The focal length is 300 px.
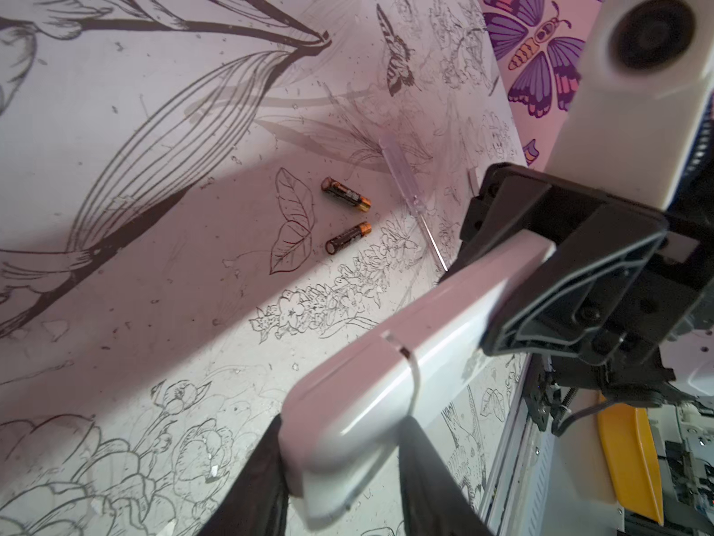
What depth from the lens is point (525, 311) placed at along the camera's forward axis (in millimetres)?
107

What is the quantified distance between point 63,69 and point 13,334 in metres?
0.10

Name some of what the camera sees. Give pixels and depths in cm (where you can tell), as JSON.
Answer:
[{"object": "clear-handled screwdriver", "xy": [400, 186]}, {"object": "table", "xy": [346, 194], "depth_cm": 22.0}]

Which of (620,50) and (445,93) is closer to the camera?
(620,50)

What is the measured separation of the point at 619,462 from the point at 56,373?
2.959ft

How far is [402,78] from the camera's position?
0.32 m

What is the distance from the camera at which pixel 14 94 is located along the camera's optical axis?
0.11 m

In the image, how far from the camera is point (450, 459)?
285mm

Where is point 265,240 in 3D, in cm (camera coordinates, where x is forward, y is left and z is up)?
(17.9, 5.6, 1.5)

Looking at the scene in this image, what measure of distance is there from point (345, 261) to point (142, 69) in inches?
6.04

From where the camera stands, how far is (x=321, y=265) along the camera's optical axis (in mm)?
206

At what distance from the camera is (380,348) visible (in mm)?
81

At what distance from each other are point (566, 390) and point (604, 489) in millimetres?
255

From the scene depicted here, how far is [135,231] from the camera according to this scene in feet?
0.44

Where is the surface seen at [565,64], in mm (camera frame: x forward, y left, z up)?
(554, -375, 344)

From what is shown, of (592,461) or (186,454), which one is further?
(592,461)

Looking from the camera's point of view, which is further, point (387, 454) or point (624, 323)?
point (624, 323)

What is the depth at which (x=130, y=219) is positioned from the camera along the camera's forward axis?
5.20 inches
